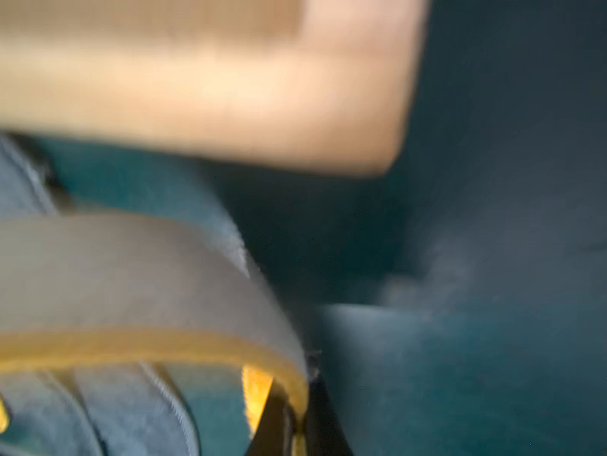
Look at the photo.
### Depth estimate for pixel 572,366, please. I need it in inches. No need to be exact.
Seen from the camera, pixel 572,366 lies at a depth of 4 inches.

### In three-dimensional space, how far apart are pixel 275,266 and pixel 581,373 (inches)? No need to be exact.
The 3D distance between pixel 275,266 and pixel 581,373 comes to 5 inches.

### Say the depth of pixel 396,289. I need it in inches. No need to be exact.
From the lens, pixel 396,289 is about 4 inches away.

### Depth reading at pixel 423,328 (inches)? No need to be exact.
Looking through the camera, pixel 423,328 is about 4 inches away.

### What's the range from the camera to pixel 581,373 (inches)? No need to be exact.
From the viewpoint of this photo, pixel 581,373 is 4 inches away.

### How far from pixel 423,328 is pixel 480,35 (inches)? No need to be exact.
Going straight from pixel 480,35 to pixel 423,328 covers 4 inches.

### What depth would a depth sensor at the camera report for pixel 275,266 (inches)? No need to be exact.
Along the camera's viewing axis, pixel 275,266 is 4 inches out.

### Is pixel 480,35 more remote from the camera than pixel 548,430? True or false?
false

